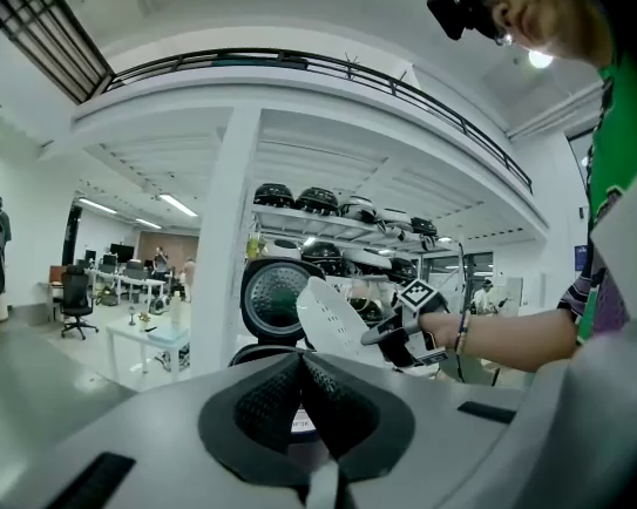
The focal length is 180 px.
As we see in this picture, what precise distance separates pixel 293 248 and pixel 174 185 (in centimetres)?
344.6

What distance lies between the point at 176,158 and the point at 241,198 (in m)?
2.190

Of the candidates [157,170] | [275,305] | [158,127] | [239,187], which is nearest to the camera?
[275,305]

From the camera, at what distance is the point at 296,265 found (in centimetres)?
54.3

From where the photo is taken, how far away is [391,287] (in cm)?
132.6

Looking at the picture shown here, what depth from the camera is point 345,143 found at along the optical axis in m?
1.871

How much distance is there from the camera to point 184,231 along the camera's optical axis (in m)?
5.256

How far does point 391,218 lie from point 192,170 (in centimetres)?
305.6

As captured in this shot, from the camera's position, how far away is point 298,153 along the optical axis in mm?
2103

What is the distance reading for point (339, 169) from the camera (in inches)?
94.64

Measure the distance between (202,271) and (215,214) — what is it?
367mm

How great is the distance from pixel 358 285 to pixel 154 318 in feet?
6.729

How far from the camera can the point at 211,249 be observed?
96.0cm

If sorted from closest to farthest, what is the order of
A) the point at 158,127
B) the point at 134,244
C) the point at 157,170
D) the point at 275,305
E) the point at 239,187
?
the point at 275,305 < the point at 239,187 < the point at 158,127 < the point at 157,170 < the point at 134,244

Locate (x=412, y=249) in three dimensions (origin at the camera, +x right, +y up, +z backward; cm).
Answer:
(112.9, 7.3, -204.1)

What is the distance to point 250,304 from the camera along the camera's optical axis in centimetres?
50.9

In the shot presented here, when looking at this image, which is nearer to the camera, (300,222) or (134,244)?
(300,222)

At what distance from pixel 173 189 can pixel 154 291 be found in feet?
10.052

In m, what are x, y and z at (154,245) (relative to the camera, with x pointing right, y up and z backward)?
(-5.957, 0.429, -4.939)

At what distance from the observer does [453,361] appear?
1.059 meters

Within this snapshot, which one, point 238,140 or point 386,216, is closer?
point 238,140

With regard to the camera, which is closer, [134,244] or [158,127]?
[158,127]

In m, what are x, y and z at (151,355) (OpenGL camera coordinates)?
(-2.374, -1.445, -1.666)
